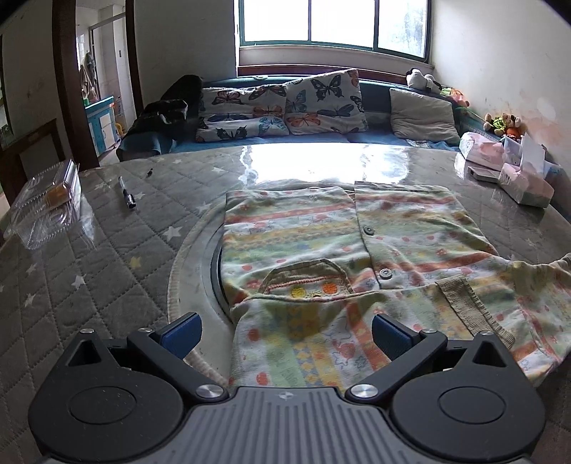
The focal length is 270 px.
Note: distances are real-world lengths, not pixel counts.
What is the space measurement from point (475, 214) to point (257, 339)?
36.3cm

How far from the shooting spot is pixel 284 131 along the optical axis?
5.060 ft

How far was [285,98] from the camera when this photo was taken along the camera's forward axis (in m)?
1.568

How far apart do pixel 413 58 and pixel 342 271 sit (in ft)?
10.305

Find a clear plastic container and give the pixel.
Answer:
[46,203]

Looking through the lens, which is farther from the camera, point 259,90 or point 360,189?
point 259,90

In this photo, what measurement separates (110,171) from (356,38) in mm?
2761

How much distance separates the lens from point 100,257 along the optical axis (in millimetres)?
258

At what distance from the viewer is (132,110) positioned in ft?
9.849

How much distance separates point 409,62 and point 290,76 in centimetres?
150.6

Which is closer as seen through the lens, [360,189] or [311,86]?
[360,189]

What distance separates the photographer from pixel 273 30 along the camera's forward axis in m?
1.917

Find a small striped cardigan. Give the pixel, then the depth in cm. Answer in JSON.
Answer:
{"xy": [321, 236], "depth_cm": 28.7}

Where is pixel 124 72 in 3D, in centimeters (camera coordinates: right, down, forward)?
(-246.1, -267.9, 274.6)

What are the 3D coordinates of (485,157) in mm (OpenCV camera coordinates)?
(480, -226, 481)

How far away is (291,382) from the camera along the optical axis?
15.2 centimetres

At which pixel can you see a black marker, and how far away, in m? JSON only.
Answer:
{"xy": [127, 196], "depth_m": 0.339}

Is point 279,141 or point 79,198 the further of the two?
point 279,141

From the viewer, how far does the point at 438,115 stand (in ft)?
5.386

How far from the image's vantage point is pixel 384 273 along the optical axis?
0.775 feet
